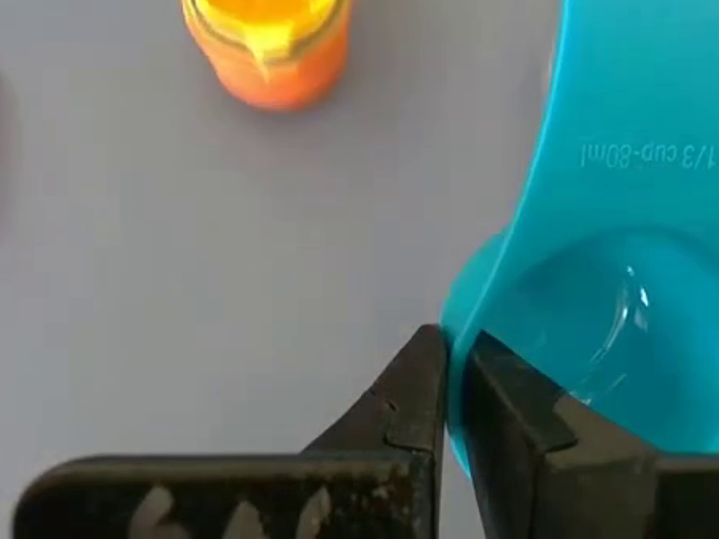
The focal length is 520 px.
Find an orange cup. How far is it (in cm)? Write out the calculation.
Pixel: (269, 69)
Edges: (193, 38), (347, 38)
Size in the image = 347 - 193 = 154 px
Real size: about 7.7 cm
Distance from the camera = focal length * real size / size in the image = 520 * 7.7 / 154 = 26.0 cm
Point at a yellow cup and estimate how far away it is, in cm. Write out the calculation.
Pixel: (268, 3)
Edges: (193, 38), (347, 38)
Size in the image = 347 - 193 = 154 px
Real size: about 7.7 cm
Distance from the camera = focal length * real size / size in the image = 520 * 7.7 / 154 = 26.0 cm
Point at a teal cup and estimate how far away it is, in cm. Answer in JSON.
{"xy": [638, 237], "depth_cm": 10.0}
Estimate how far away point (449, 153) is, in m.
0.305
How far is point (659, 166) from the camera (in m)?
0.094
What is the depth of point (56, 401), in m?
0.256
